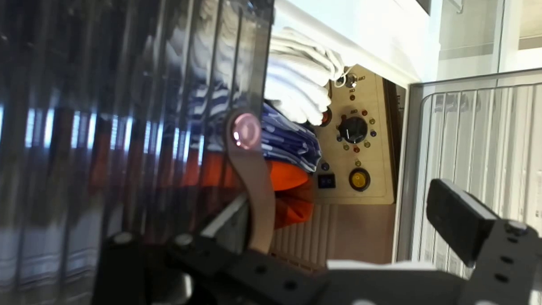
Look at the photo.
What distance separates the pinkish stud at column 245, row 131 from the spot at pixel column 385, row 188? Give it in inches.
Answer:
about 8.3 in
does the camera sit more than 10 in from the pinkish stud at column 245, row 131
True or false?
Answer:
false
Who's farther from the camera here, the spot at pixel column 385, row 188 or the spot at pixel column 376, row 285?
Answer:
the spot at pixel column 385, row 188
